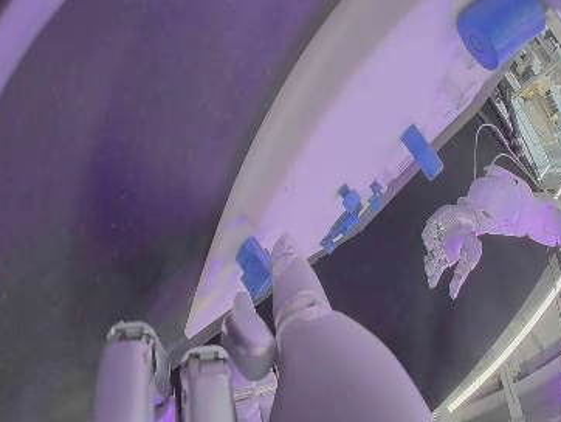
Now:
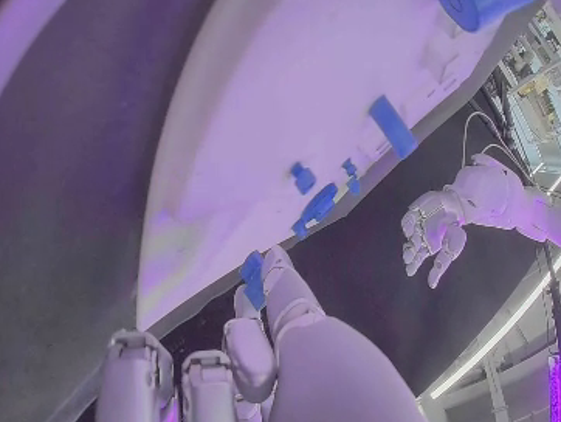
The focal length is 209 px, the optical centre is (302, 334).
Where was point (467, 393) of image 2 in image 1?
[484, 404]
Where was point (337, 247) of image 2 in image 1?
[354, 261]
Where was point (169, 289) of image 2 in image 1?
[218, 296]
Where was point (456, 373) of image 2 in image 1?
[473, 384]
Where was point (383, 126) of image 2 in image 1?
[413, 151]
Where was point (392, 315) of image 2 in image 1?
[410, 328]
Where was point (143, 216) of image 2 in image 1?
[216, 223]
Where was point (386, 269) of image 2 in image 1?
[403, 282]
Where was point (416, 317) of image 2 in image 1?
[433, 329]
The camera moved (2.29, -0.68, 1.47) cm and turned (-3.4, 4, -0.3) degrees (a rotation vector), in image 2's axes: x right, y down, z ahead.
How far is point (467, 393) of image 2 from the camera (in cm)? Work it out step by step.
In image 1: (484, 404)
Lens distortion: too large to triangulate
Depth by eye ≈ 252.0 cm
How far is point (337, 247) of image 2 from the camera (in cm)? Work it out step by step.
In image 1: (354, 261)
Lens distortion: too large to triangulate
Depth by eye ≈ 108.1 cm
